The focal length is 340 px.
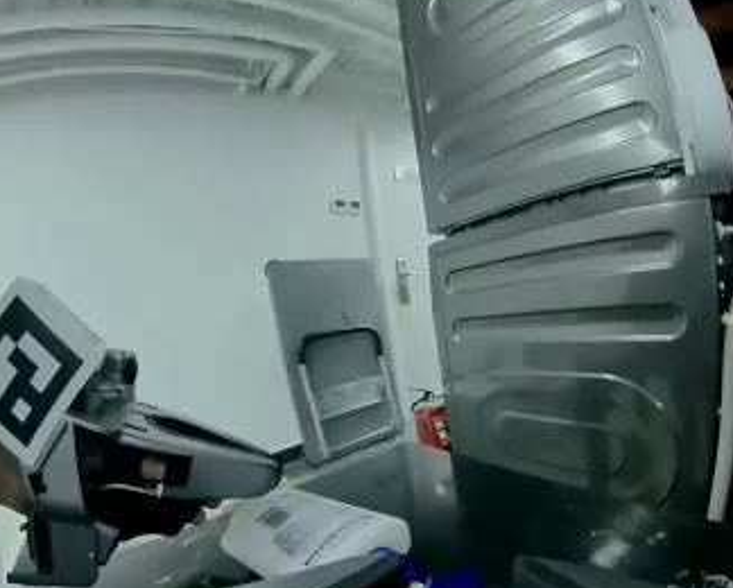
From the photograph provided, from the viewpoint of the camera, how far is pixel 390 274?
7.814 feet

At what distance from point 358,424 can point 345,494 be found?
164.3 centimetres

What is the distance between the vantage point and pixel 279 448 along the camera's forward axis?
1.811 m

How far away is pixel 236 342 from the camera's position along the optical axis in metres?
1.823

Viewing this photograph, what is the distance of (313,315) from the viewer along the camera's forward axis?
1866 millimetres

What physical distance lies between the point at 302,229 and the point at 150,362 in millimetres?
1083

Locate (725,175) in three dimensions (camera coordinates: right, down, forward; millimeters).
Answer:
(389, -172, 267)

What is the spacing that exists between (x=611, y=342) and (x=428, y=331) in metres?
2.102

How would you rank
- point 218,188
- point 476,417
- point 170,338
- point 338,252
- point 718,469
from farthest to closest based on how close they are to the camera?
point 338,252
point 218,188
point 170,338
point 476,417
point 718,469

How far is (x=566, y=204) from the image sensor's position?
1.462 feet

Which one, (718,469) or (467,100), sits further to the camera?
(467,100)

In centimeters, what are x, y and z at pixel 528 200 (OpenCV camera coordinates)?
(23.8, -15.5, 49.8)

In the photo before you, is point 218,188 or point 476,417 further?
point 218,188

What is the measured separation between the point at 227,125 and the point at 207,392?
146.2 centimetres

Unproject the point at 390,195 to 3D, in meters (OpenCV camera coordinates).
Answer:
(0.152, -0.694, 2.486)

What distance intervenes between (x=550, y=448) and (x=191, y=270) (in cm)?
181.4

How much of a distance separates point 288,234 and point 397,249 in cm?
74.8

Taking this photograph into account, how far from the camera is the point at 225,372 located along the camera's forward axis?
5.786ft

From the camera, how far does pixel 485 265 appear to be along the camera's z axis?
57.8 centimetres

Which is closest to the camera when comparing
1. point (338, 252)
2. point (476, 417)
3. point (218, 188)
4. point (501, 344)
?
point (501, 344)

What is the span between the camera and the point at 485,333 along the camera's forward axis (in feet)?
1.912

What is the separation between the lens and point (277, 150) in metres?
2.120

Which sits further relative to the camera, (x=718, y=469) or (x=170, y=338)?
(x=170, y=338)
